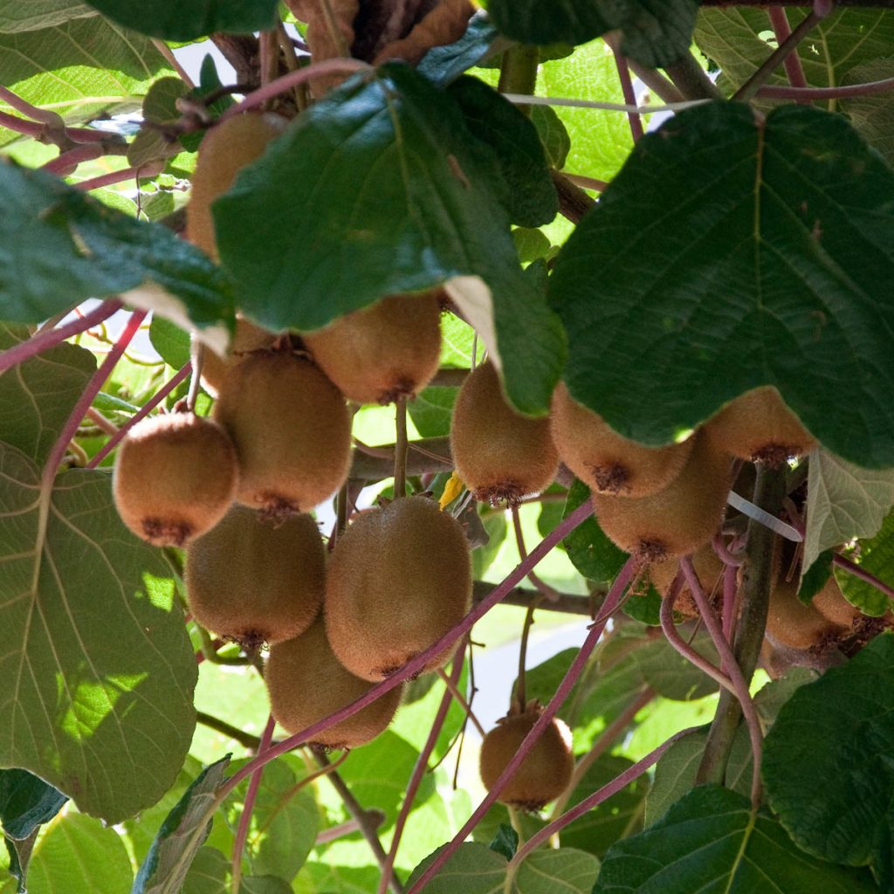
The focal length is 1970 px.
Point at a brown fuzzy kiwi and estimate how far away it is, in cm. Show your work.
Pixel: (397, 587)
Edge pixels: (360, 676), (433, 503)
Size in pixels = √((433 - 360)² + (676 - 503)²) = 188 px
Physical size ≈ 6.8 cm
Distance = focal length × physical size / size in pixels = 1970 × 6.8 / 188 = 71.3 cm
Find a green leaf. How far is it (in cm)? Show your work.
Pixel: (385, 223)
Edge pixels: (262, 156), (562, 336)
Size in pixels = √((562 - 262)² + (336 - 156)²) = 350 px
Physical size ≈ 10.4 cm
Distance = focal length × physical size / size in pixels = 1970 × 10.4 / 350 = 58.5 cm
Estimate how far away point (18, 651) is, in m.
0.84
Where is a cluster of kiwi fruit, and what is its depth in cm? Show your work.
Pixel: (284, 481)
Edge pixels: (221, 123), (350, 745)
Size in pixels = √((350 - 221)² + (745 - 123)²) = 635 px
Physical size ≈ 21.3 cm
Distance = focal length × physical size / size in pixels = 1970 × 21.3 / 635 = 66.1 cm
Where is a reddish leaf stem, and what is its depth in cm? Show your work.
Pixel: (422, 656)
Edge pixels: (223, 795), (591, 512)
Size in pixels = √((591 - 223)² + (795 - 512)²) = 464 px
Physical size ≈ 17.6 cm
Distance = focal length × physical size / size in pixels = 1970 × 17.6 / 464 = 74.7 cm
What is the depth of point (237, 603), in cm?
72.0
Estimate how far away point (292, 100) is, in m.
0.67
